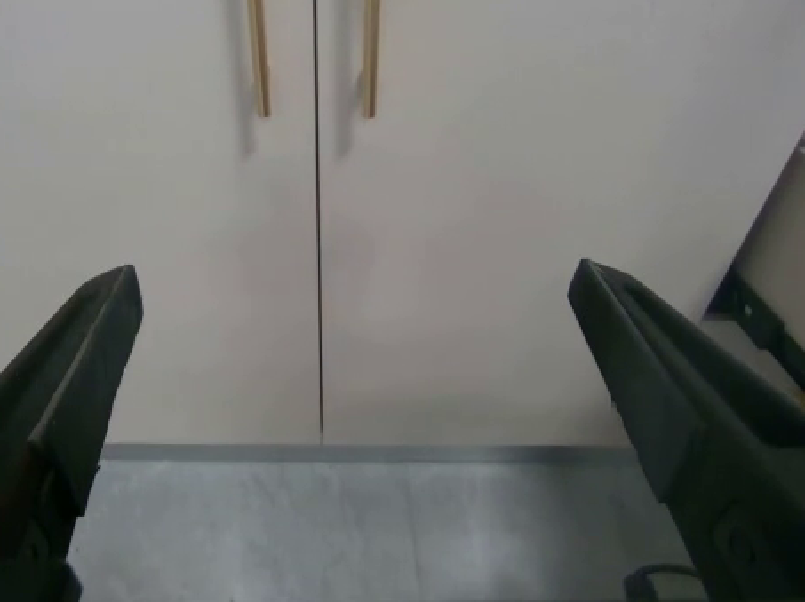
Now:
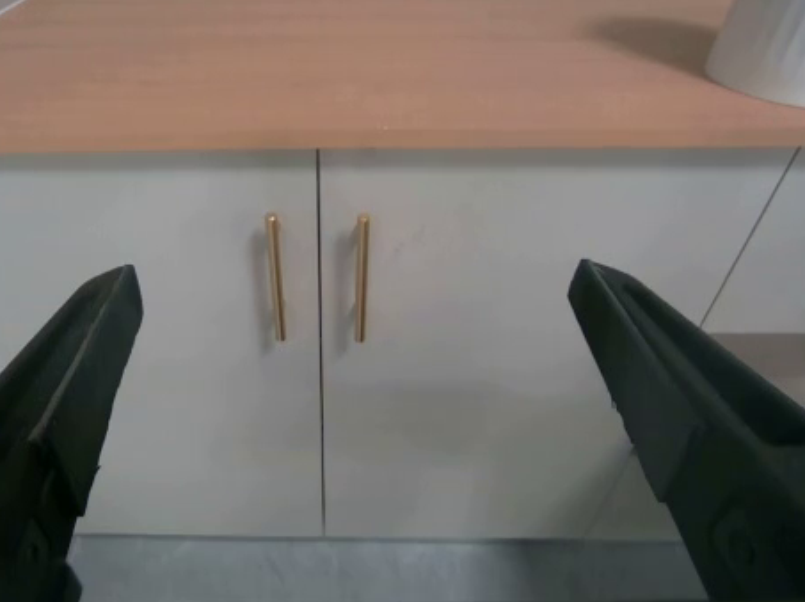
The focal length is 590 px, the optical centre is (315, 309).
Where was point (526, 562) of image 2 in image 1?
[560, 483]
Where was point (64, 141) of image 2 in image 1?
out of view
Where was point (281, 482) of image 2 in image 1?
[270, 362]
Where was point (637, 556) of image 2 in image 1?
hidden
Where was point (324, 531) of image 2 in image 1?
[322, 438]
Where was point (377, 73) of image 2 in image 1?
out of view
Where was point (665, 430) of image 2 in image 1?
on the gripper
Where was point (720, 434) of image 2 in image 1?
on the gripper
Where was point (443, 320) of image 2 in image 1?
[479, 94]
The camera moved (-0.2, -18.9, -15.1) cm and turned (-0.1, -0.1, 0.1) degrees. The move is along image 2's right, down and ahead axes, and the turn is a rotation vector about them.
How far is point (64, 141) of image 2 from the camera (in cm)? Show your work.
Match in image 1: out of view, so can't triangulate
Depth by eye ≈ 48.6 cm
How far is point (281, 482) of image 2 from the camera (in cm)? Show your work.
Match in image 1: (270, 362)
Lens distortion: small
Corrected for the turn = (270, 362) rotated by (0.1, 0.1, -0.1) degrees = (271, 361)
Parallax in y = 361 - 482 = -121 px
Pixels from centre = 361 - 309 = 52 px
Depth = (focal length · move down - pixels from centre · move ahead) / parallax = (590 · (-18.9) - 52 · (-15.1)) / (-121) = (-11151 - (-785.2)) / (-121) = -10365.8 / (-121) = 85.7 cm
